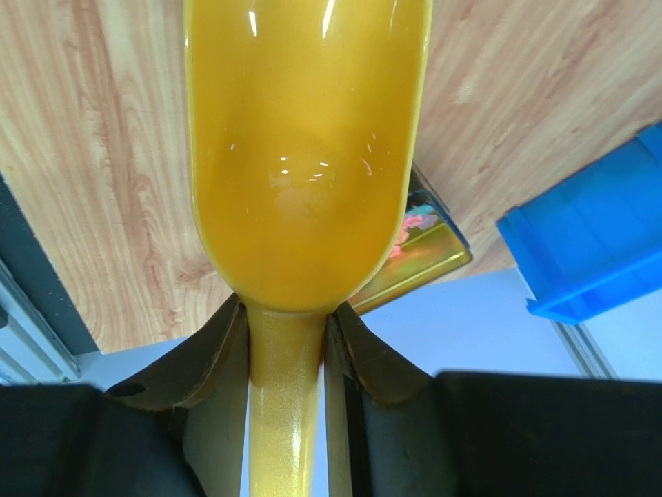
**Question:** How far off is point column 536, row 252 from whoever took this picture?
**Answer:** Somewhere near 49.0 centimetres.

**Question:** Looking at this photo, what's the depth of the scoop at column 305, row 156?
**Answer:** Looks like 11.7 centimetres.

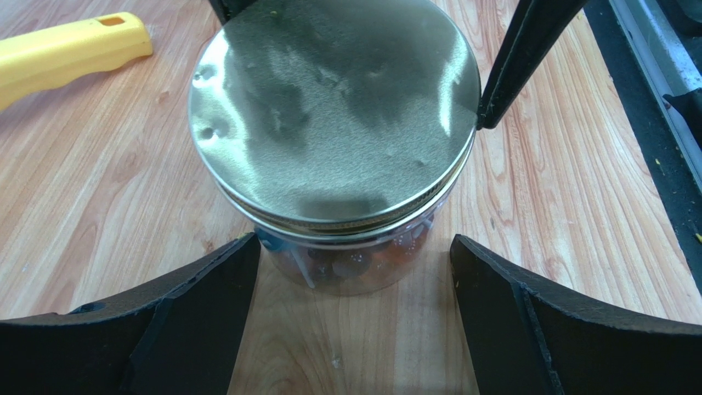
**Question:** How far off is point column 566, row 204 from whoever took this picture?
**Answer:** Somewhere near 16.6 centimetres.

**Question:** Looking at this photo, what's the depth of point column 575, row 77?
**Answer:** Looks like 20.8 centimetres.

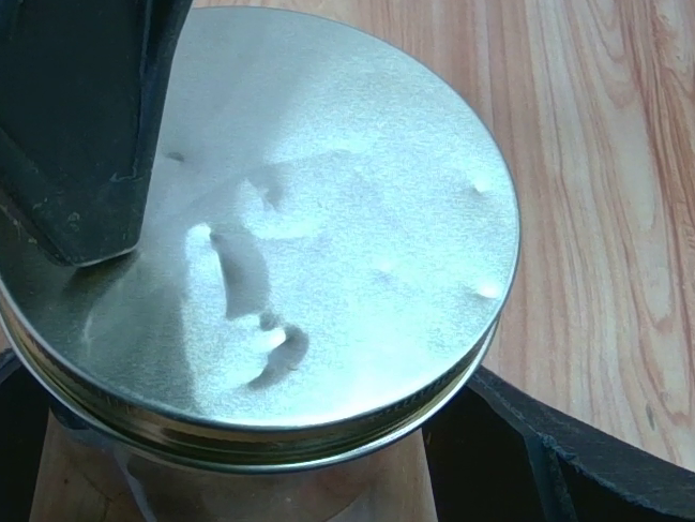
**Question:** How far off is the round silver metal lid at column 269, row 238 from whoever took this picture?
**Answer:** Somewhere near 9.8 centimetres.

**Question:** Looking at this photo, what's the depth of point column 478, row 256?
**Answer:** Looks like 10.3 centimetres.

